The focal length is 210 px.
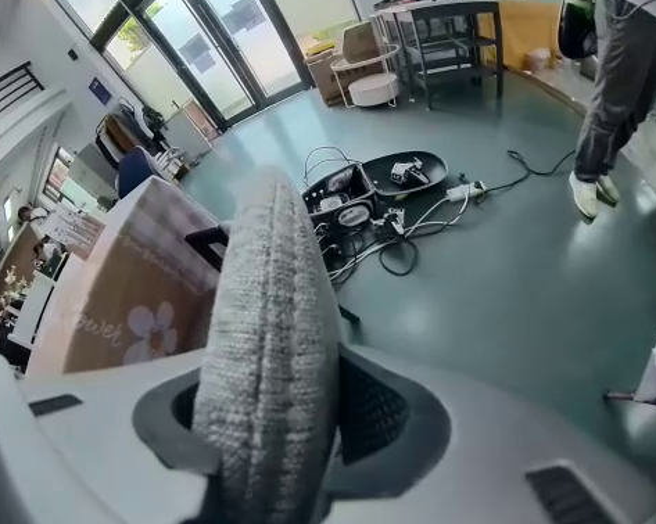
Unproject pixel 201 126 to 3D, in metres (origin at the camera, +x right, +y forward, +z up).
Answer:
(-1.933, 2.513, 2.132)

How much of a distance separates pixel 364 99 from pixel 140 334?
216.0cm

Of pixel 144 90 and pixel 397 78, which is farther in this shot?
pixel 144 90

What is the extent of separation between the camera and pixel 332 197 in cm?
112.7

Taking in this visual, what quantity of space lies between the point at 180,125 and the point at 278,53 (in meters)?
1.781

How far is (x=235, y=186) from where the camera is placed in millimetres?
1747

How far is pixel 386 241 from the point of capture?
0.955 metres

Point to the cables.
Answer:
[408, 233]

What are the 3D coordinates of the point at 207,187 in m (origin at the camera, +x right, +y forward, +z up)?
(-1.319, 1.974, 0.817)

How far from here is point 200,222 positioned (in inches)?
18.61

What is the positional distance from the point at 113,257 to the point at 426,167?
4.217 ft

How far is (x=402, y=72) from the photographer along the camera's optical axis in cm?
155.1

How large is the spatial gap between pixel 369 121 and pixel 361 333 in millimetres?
1634

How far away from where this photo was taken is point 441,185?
3.307 feet

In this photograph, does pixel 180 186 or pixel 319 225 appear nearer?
pixel 319 225

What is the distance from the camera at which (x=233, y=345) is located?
0.201 ft

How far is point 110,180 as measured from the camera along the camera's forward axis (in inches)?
105.73

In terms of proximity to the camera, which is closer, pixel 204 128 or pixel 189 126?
pixel 189 126
